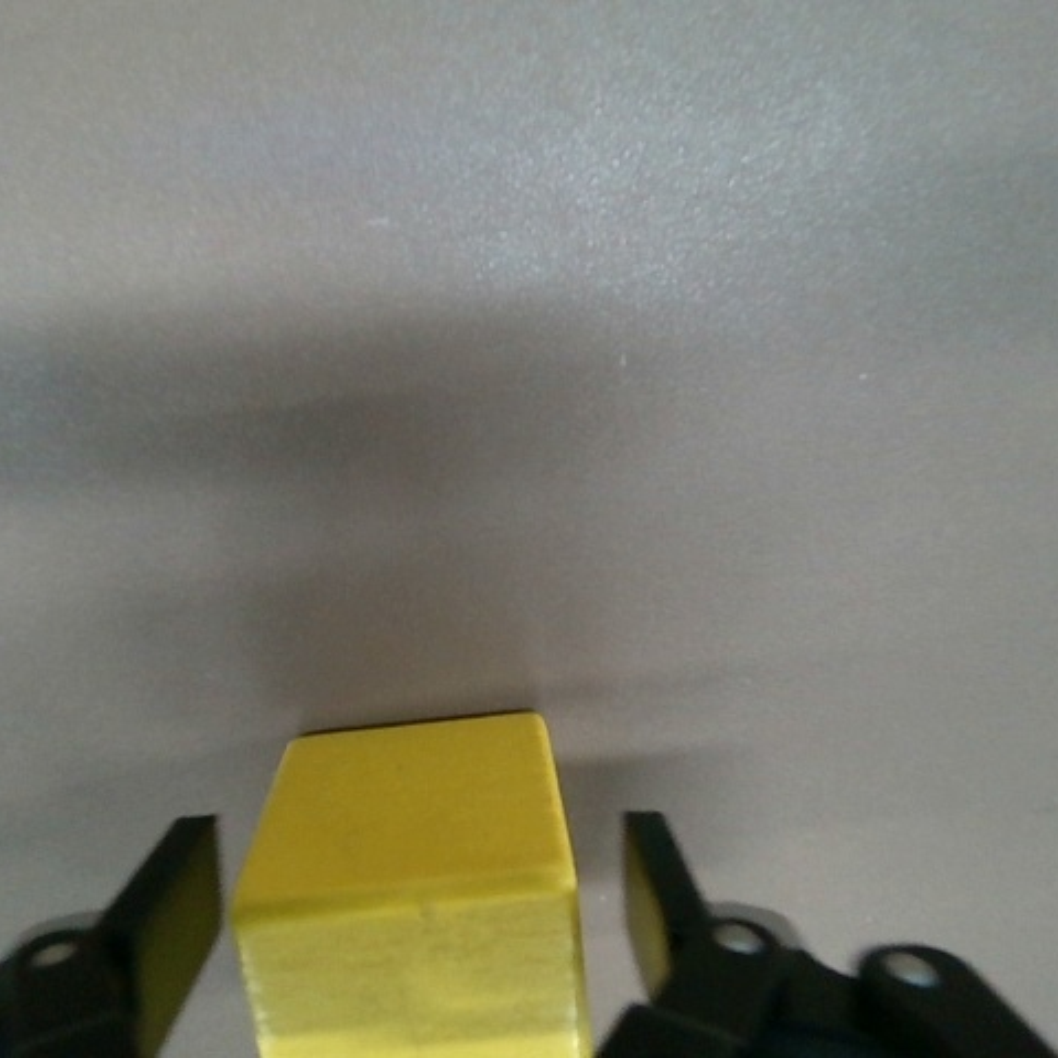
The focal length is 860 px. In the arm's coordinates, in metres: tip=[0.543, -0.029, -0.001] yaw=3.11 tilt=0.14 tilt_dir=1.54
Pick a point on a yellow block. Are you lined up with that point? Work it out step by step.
Yellow block: at (419, 827)
Where the gripper would land: (421, 842)
Error right in the picture: about 0.002 m
Error up in the picture: about 0.022 m
Picture right, in the arm's axes = (cos(yaw), sin(yaw)) = (cos(3.11), sin(3.11)) = (-1.000, 0.032)
Picture up, in the arm's axes = (-sin(yaw), cos(yaw)) = (-0.032, -1.000)
Move = error right * picture right + error up * picture up = 0.002 * (-1.000, 0.032) + 0.022 * (-0.032, -1.000) = (-0.003, -0.022) m
New position = tip + move = (0.543, -0.029) + (-0.003, -0.022) = (0.540, -0.051) m
Distance to move = sqrt((-0.003)^2 + (-0.022)^2) = 0.022 m
Lined up (within 0.02 m)? 0.022 >= 0.02, so no
